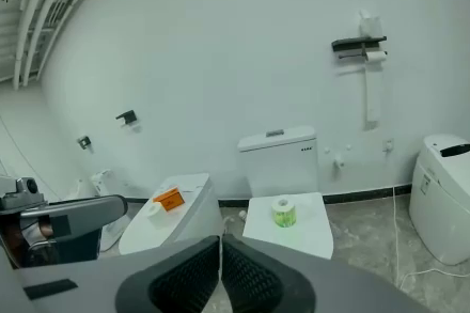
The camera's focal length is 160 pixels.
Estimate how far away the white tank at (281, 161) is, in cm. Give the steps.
Physical size ≈ 35.5 cm
Opposite edges: (242, 165), (316, 158)
Size in the image = √((316 - 242)² + (165 - 158)²) = 74 px
Depth = focal length · physical size / size in the image = 160 · 35.5 / 74 = 76.8 cm
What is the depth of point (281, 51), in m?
0.79
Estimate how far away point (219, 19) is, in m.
0.81
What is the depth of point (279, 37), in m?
0.76
